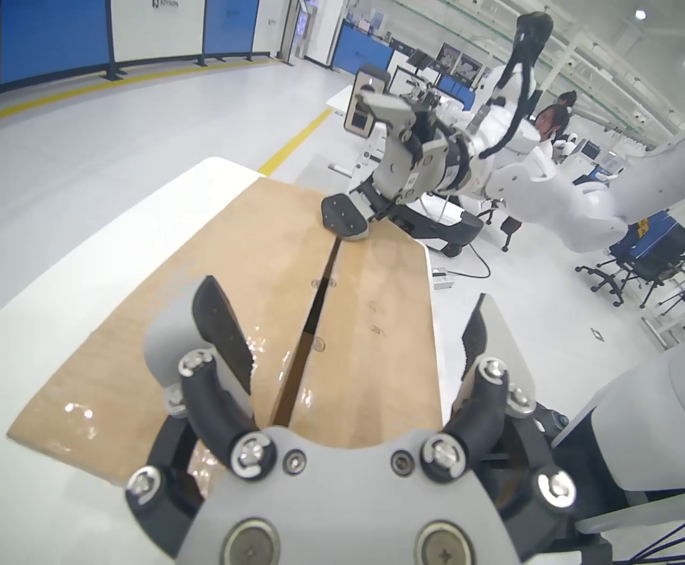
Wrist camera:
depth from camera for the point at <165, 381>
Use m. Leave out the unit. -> 0.080
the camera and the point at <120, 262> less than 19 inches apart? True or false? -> True
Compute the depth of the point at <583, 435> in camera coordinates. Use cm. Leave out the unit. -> 47.6
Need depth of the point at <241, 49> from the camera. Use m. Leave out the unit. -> 3.453
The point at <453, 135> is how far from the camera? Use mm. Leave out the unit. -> 258
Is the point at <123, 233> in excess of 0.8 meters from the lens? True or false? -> False
